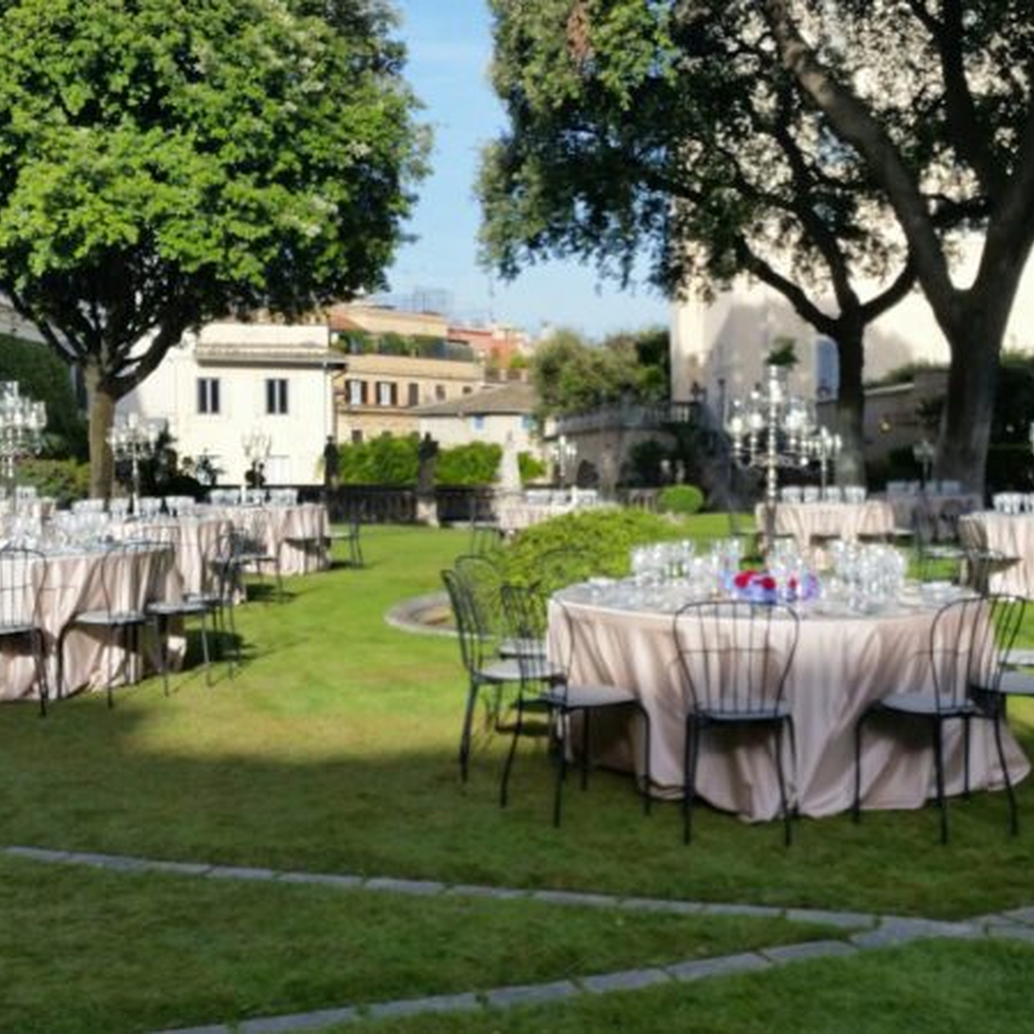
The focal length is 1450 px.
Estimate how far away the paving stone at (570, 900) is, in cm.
549.2
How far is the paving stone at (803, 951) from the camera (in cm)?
487.5
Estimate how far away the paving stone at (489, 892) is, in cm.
558.0
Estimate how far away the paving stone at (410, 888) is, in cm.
567.2
